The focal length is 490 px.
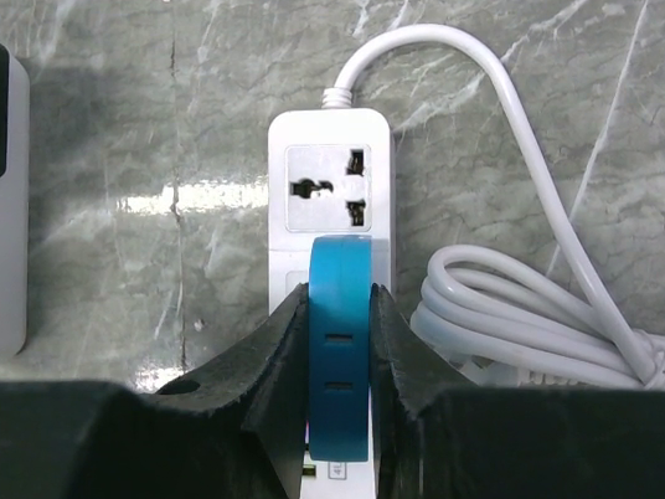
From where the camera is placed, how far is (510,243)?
20.8 cm

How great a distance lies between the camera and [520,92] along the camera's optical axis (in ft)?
0.67

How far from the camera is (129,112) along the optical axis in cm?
23.6

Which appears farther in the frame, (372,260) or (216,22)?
(216,22)

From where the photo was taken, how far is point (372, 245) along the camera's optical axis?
0.19 m

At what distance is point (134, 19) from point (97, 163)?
0.07 metres

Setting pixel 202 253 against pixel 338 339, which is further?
pixel 202 253

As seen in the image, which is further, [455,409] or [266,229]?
[266,229]

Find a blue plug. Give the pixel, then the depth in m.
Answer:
(339, 340), 0.102 m

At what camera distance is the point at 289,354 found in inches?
3.69

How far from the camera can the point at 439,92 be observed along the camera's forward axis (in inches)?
8.28

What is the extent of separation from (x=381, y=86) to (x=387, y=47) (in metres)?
0.02

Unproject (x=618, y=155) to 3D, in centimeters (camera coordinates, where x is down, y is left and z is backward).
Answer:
(-4.0, -12.1, -19.8)

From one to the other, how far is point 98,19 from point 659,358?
28.6 cm

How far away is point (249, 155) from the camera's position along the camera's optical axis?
8.93 inches

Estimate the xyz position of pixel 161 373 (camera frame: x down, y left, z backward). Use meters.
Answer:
(0.059, 0.082, -0.239)

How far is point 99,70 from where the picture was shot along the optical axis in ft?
0.78

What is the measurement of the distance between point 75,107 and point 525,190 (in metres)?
0.22
